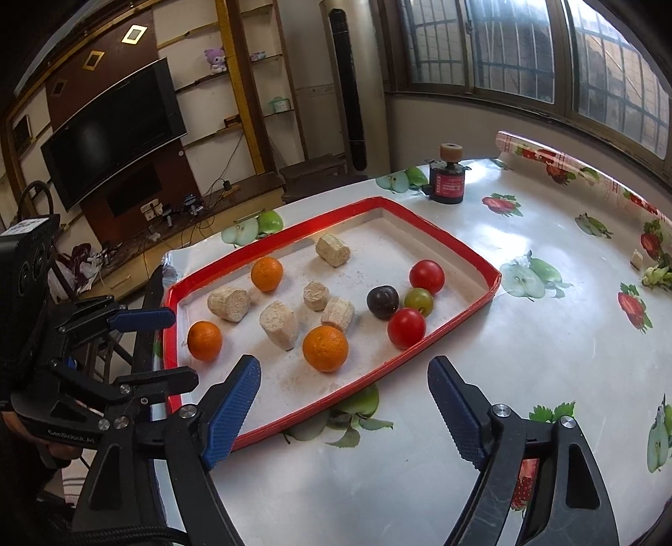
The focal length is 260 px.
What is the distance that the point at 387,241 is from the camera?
0.302m

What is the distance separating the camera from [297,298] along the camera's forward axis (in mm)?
255

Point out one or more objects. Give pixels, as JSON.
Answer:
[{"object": "TV", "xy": [114, 126]}, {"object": "purple toy", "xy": [215, 60]}]

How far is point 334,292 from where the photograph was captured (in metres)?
0.254

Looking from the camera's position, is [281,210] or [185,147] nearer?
[281,210]

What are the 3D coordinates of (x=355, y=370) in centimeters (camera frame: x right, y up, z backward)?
(0.9, -6.3, -19.2)

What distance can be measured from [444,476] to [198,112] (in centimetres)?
222.0

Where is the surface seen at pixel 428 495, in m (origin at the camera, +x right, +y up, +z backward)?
(0.054, -0.130, -0.118)

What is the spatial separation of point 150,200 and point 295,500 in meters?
2.236

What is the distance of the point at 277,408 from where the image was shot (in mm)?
176

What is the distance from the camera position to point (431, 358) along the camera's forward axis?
0.627 ft

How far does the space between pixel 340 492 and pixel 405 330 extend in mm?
123

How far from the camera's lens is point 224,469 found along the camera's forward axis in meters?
0.142

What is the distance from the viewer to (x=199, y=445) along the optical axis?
5.9 centimetres

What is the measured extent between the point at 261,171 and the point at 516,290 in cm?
208.7

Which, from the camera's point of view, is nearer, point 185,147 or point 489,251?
point 489,251

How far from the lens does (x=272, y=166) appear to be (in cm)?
184.5

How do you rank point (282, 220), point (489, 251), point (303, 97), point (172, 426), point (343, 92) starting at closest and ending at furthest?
point (172, 426), point (489, 251), point (282, 220), point (343, 92), point (303, 97)
